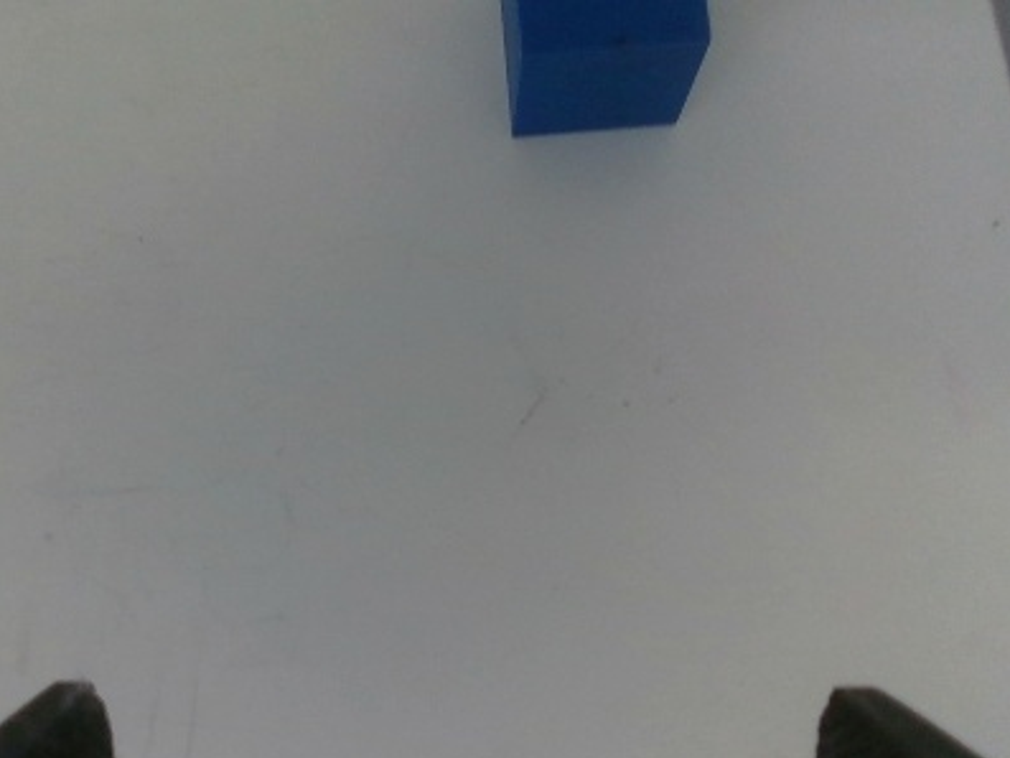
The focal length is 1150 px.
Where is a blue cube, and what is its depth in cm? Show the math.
Position in the image: (601, 54)
Opposite edges: (507, 68), (698, 68)
Size in pixels = 698 - 507 = 191 px
Physical size ≈ 5.3 cm
Depth = focal length × physical size / size in pixels = 1150 × 5.3 / 191 = 31.9 cm
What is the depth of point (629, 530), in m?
0.337
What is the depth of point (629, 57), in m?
0.314
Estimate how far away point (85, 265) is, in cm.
36.0
